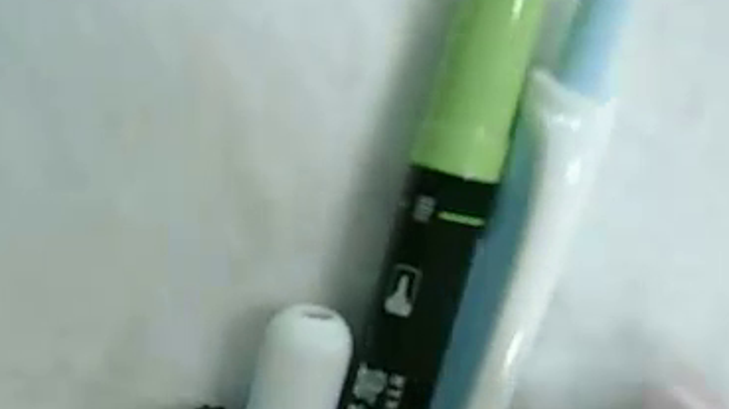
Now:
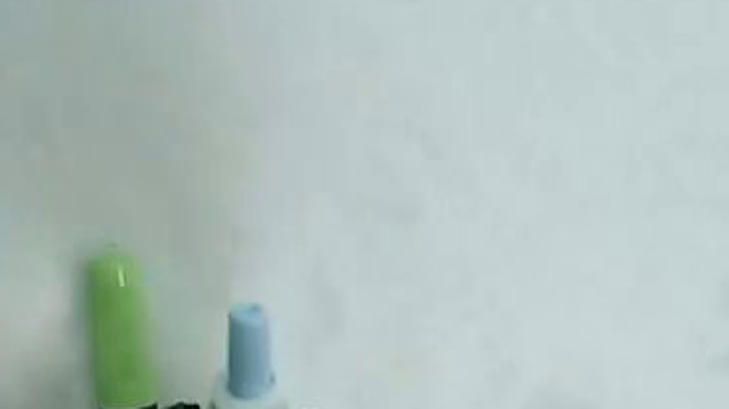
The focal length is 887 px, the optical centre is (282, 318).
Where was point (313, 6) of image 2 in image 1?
out of view
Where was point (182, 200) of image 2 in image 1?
[15, 79]
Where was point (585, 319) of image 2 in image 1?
[607, 183]
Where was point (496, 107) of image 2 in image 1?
out of view
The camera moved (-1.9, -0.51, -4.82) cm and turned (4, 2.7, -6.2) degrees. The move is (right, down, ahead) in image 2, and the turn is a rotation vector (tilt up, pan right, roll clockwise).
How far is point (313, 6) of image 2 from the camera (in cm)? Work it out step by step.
Match in image 1: out of view, so can't triangulate
Depth by eye ≈ 15.9 cm
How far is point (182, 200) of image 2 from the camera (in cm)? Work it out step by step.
Match in image 1: (15, 79)
Lens distortion: small
Without the rotation = (15, 79) rotated by (-4, -2.7, 6.2) degrees = (-2, 112)
Disparity in x = -2 − 182 = -184 px
Pixels from centre = -2 − 282 = -284 px
Depth = (focal length × move right − pixels from centre × move ahead) ÷ disparity = (887 × (-1.9) − (-284) × (-4.82)) ÷ (-184) = (-1685.3 − 1368.88) ÷ (-184) = -3054.18 ÷ (-184) = 16.6 cm
